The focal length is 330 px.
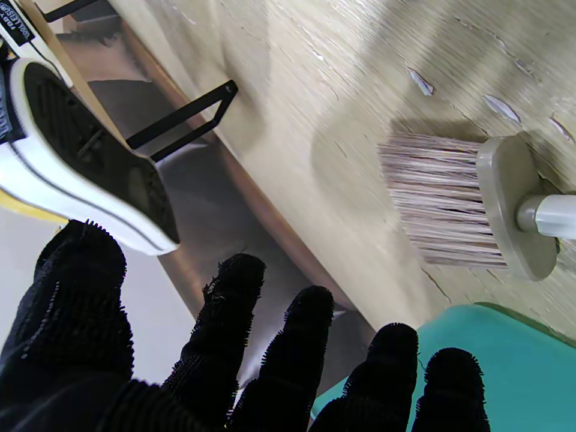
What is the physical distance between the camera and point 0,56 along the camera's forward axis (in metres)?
0.124

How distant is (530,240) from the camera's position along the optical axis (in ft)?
0.520

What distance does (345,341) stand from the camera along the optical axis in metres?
0.476

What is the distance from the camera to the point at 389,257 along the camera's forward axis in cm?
32.0

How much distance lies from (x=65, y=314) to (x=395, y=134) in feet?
0.669

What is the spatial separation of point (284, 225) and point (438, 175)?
1.215 feet

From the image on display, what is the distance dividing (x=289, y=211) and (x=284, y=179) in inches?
2.86

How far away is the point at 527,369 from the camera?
0.619ft

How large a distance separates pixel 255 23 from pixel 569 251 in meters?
0.274

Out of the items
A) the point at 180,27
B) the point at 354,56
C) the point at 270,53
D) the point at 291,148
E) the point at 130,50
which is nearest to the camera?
the point at 354,56

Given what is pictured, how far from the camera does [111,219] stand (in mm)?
153

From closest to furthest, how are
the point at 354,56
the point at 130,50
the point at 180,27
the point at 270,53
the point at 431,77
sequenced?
the point at 431,77 → the point at 354,56 → the point at 270,53 → the point at 180,27 → the point at 130,50

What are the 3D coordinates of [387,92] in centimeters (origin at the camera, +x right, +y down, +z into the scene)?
(5.9, -7.5, 20.9)

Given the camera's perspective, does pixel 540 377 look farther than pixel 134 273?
No

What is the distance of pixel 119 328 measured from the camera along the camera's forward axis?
0.209ft

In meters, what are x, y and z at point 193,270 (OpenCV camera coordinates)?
(-0.152, 0.087, 0.511)

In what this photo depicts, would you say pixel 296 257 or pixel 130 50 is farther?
pixel 130 50

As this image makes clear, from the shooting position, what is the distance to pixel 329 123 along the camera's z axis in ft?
0.926

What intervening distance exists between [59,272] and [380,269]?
32.5 cm

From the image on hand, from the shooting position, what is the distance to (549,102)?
0.464 ft

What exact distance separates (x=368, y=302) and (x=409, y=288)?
0.116 metres

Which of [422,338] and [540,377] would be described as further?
[422,338]

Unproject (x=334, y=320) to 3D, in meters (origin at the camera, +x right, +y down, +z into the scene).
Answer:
(0.067, 0.154, 0.489)
